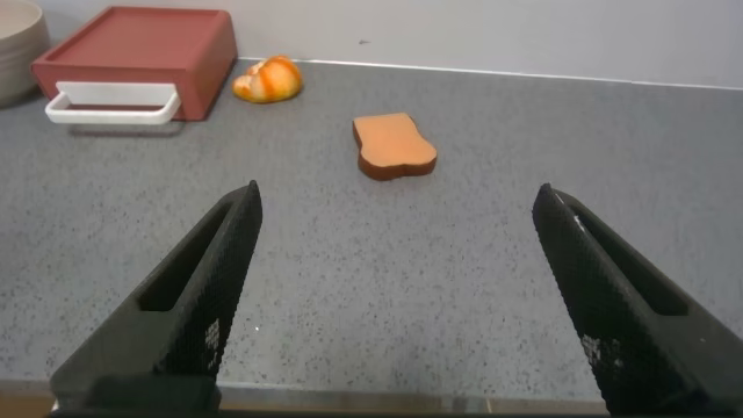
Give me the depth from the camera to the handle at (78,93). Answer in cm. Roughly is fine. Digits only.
49
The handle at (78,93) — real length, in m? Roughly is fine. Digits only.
0.16
